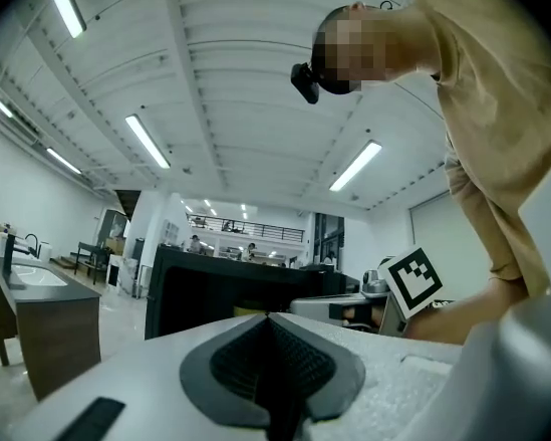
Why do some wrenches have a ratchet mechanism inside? A ratchet lets you keep turning a fastener in one direction without lifting the wrench off and repositioning it.
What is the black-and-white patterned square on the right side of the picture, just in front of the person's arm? A square fiducial marker
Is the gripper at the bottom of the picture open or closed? The gripper is open, with a gap between its two dark jaws.
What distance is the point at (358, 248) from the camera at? Approximately 4.17 meters.
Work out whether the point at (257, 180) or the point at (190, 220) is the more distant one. The point at (190, 220) is the more distant one.
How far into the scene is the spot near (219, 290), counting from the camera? Around 0.54 meters.
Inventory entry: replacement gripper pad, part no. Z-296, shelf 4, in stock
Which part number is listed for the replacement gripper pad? The part number listed for the replacement gripper pad is Z-296.
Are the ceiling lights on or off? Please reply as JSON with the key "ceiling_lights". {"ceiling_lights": "on"}
